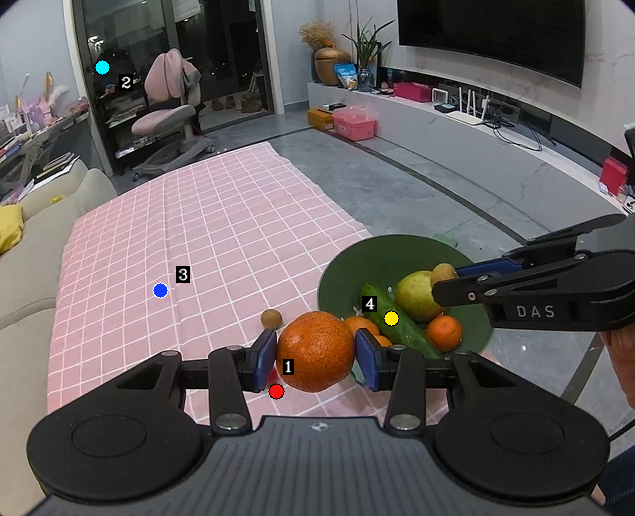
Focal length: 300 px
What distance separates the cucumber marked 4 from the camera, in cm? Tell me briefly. The estimated depth of the cucumber marked 4 from the camera is 32 cm.
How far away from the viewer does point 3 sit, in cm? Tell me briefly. Point 3 has a depth from the camera of 44 cm.
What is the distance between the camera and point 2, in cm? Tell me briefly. In this image, the depth of point 2 is roughly 151 cm.
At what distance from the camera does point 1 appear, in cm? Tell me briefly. The camera is separated from point 1 by 31 cm.
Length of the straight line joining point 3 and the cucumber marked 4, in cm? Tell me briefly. The direct distance between point 3 and the cucumber marked 4 works out to 37 cm.
